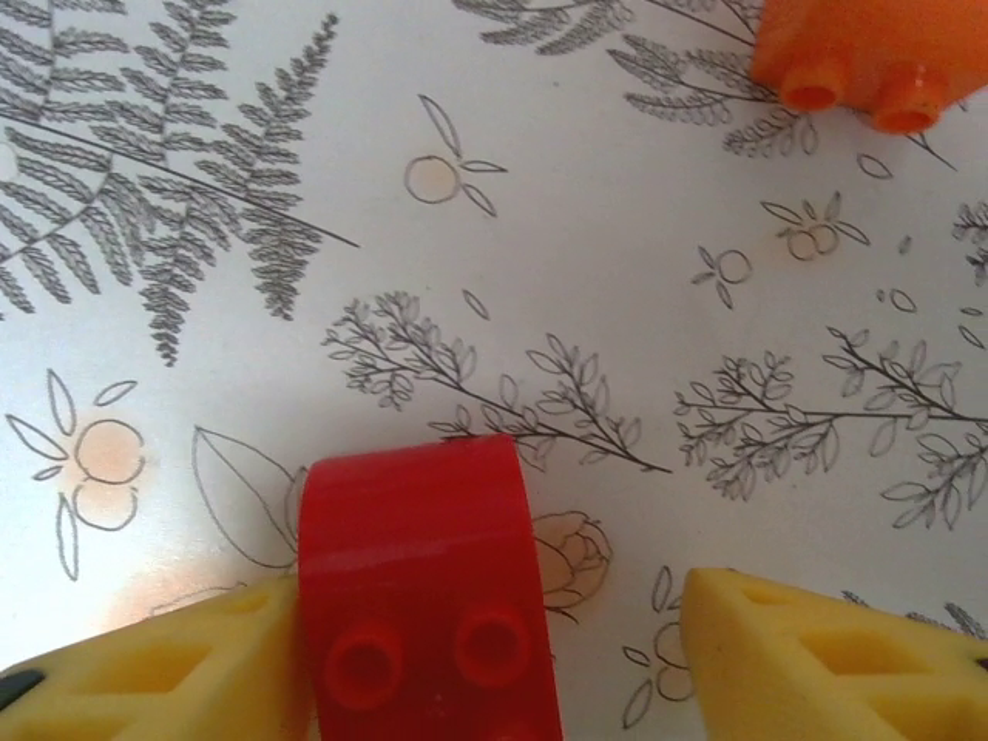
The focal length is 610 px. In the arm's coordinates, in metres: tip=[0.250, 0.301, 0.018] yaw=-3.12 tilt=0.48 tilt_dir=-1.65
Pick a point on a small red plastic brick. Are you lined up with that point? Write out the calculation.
Small red plastic brick: pixel (420, 587)
Where the gripper would land: (506, 599)
Gap right in the picture: about -0.012 m
Gap up in the picture: about 0.008 m
Picture right, in the arm's axes = (cos(yaw), sin(yaw)) = (cos(-3.12), sin(-3.12)) = (-1.000, -0.022)
Picture up, in the arm's axes = (-sin(yaw), cos(yaw)) = (0.022, -1.000)
Move = gap right * picture right + gap up * picture up = -0.012 * (-1.000, -0.022) + 0.008 * (0.022, -1.000) = (0.012, -0.008) m
Target = tip + move = (0.250, 0.301) + (0.012, -0.008) = (0.262, 0.293) m
Length of the move = sqrt(0.012^2 + (-0.008)^2) = 0.014 m
Lined up (within 0.02 m)? 0.014 < 0.02, so yes
